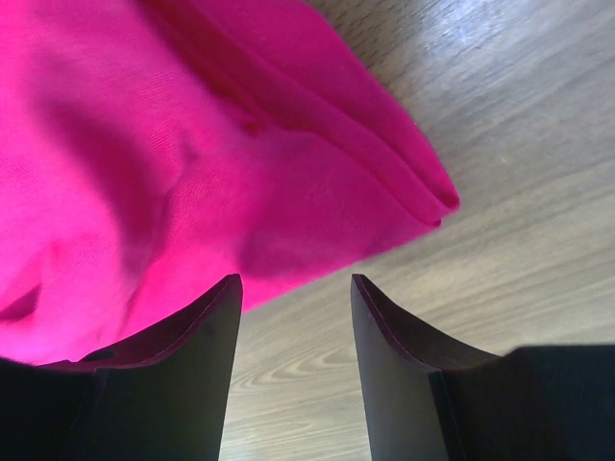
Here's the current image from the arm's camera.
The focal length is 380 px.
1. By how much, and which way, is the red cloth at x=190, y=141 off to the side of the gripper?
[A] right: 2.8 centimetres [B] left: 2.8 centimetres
[B]
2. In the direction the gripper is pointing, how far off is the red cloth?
0.9 centimetres.
